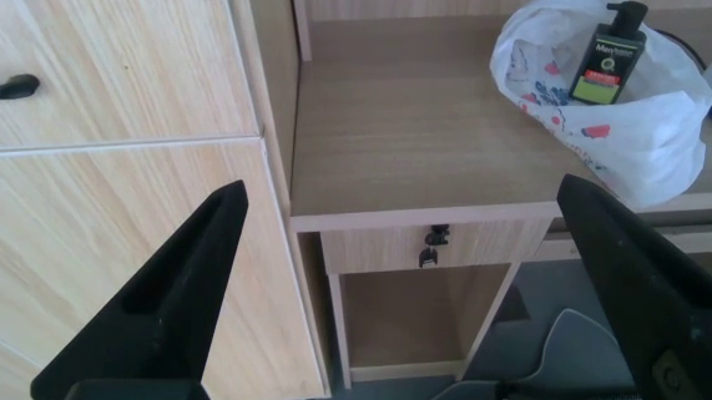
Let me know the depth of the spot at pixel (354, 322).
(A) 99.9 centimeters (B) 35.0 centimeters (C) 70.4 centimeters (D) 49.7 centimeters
A
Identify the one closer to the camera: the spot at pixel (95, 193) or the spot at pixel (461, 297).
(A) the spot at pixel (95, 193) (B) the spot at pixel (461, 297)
A
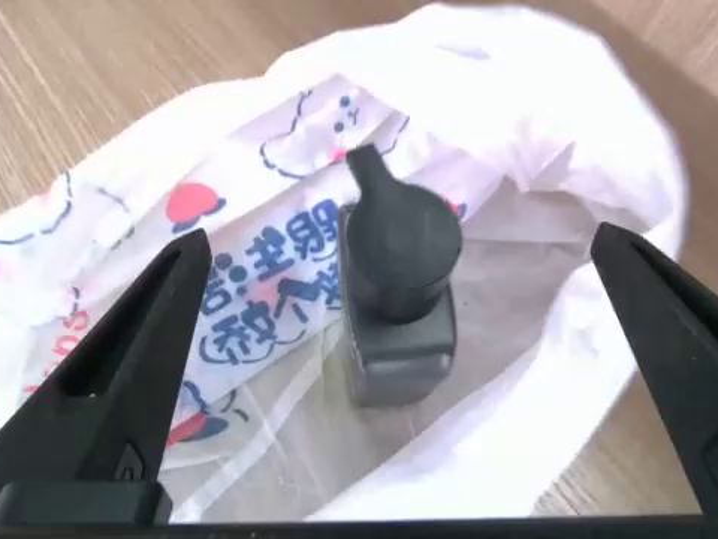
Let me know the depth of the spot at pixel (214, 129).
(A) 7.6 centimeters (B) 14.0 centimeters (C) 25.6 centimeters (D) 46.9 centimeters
C
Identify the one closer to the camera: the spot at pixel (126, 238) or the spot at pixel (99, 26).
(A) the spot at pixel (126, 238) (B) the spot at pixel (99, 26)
A
